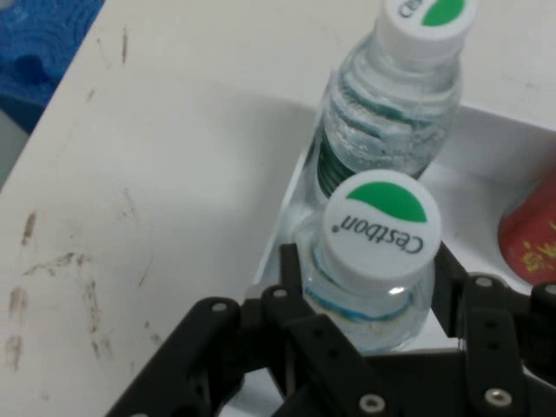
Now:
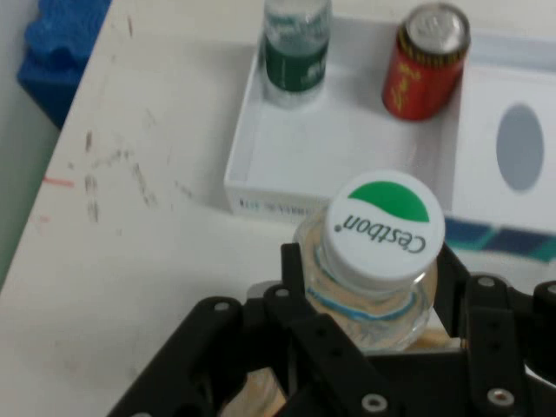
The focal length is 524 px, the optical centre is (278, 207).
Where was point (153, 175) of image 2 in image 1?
[114, 302]
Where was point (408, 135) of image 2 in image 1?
hidden
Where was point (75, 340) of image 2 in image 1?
out of view
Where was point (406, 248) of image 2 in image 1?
moved
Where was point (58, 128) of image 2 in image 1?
hidden
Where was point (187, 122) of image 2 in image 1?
[182, 219]
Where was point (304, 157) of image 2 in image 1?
hidden
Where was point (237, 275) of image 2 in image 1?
out of view
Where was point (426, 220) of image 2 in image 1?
moved
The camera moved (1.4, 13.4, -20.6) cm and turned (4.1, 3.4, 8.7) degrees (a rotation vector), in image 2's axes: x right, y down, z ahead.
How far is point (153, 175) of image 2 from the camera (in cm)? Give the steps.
In image 1: (114, 302)
Lens distortion: small
Corrected for the turn = (114, 302) rotated by (-4.1, -3.4, -8.7) degrees = (96, 371)
Shift in y = 371 − 175 = 196 px
Pixels from centre = 371 − 207 = 164 px
Depth = (focal length × move down − pixels from centre × move ahead) / shift = (524 × 13.4 − 164 × (-20.6)) / 196 = (7021.6 − (-3378.4)) / 196 = 10400 / 196 = 53.1 cm
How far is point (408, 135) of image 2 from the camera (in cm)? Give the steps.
In image 1: hidden, so can't triangulate
Depth by eye ≈ 53.1 cm
